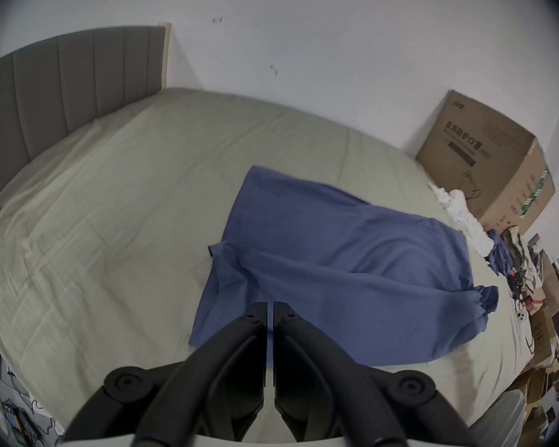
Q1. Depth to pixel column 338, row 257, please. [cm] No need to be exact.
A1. The range from the camera to pixel column 338, row 257 is 29cm.

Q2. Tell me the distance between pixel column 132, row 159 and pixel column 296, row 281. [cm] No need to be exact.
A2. The straight-line distance between pixel column 132, row 159 and pixel column 296, row 281 is 40cm.

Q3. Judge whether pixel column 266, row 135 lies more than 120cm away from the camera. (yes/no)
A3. No.

